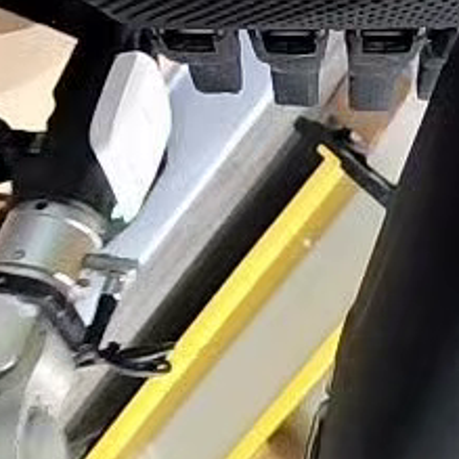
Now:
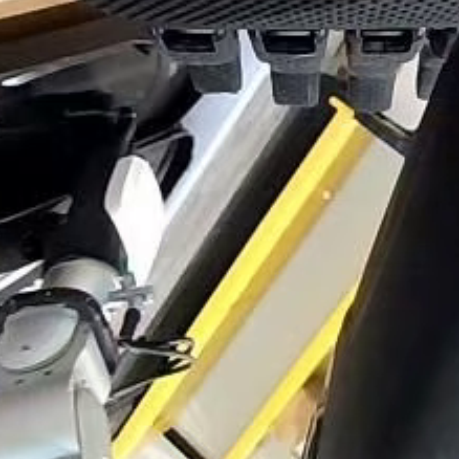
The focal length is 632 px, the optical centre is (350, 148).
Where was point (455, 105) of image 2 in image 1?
on the gripper
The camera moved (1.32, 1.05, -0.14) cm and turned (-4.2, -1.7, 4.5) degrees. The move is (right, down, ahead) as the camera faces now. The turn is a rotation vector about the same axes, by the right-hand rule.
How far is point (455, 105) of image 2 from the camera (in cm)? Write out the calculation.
Match in image 1: it moves with the camera, so can't triangulate
Depth by eye ≈ 6.5 cm
